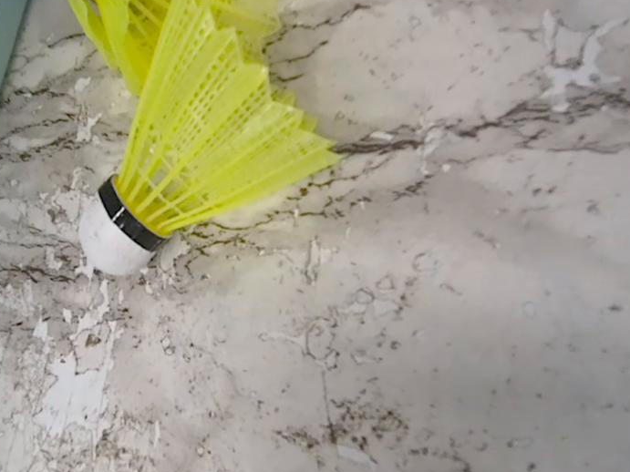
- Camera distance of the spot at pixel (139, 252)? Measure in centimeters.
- 18.3 centimeters
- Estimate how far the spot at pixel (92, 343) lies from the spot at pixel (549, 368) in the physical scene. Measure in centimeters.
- 13.2 centimeters
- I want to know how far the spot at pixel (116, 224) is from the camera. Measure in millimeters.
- 176 millimeters
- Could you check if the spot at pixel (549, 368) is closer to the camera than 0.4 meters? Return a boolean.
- True
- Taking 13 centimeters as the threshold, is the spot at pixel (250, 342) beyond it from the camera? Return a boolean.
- True
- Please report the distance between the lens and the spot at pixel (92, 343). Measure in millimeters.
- 191 millimeters
